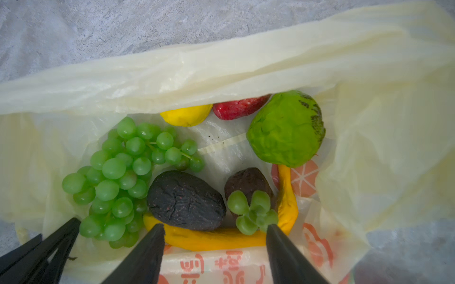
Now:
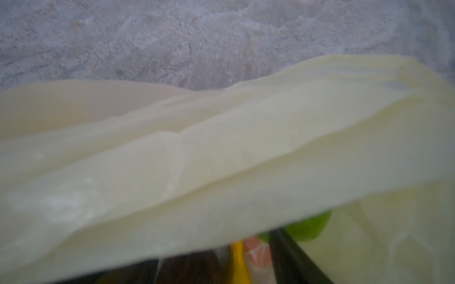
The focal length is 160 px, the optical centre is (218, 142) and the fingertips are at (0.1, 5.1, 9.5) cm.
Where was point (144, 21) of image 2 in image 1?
[217, 15]
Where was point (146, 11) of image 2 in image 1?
[218, 8]
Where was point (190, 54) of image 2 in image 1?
[248, 32]
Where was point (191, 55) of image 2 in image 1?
[249, 32]
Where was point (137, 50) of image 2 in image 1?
[213, 34]
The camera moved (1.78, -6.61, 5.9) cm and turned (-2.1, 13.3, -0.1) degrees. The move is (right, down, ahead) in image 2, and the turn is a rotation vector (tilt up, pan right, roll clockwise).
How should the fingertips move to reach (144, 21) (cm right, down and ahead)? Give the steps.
In image 1: (217, 15)
Lens distortion: small
Without the rotation = (217, 15) rotated by (2.1, -13.3, 0.1) degrees = (179, 1)
Disparity in x = 179 - 144 = 35 px
Pixels from centre = 179 - 218 = -39 px
Depth = (focal length * move right - pixels from centre * move ahead) / disparity = (160 * 1.78 - (-39) * 5.9) / 35 = (284.8 - (-230.1)) / 35 = 514.9 / 35 = 14.7 cm
Right of the camera ≈ -6.8 cm
Down from the camera ≈ -10.4 cm
Offset = (right, down, depth) - fingertips = (-6.8, -10.4, 14.7) - (0.1, 5.1, 9.5) = (-6.9, -15.5, 5.2) cm
Between the fingers? no
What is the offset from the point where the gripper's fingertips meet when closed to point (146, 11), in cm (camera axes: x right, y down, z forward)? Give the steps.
In image 1: (218, 8)
Lens distortion: small
Without the rotation = (218, 8) rotated by (2.1, -13.3, 0.1) degrees = (180, -6)
Disparity in x = 180 - 146 = 34 px
Pixels from centre = 180 - 218 = -38 px
Depth = (focal length * move right - pixels from centre * move ahead) / disparity = (160 * 1.78 - (-38) * 5.9) / 34 = (284.8 - (-224.2)) / 34 = 509 / 34 = 15.0 cm
Right of the camera ≈ -6.7 cm
Down from the camera ≈ -11.5 cm
Offset = (right, down, depth) - fingertips = (-6.7, -11.5, 15.0) - (0.1, 5.1, 9.5) = (-6.8, -16.6, 5.5) cm
Between the fingers? no
